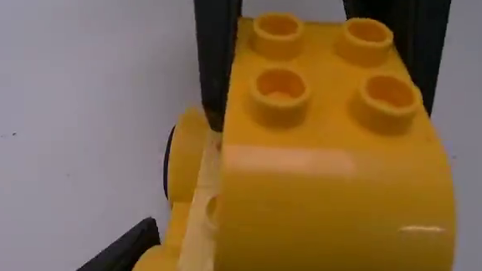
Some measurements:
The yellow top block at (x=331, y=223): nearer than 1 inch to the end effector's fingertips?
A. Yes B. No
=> B. No
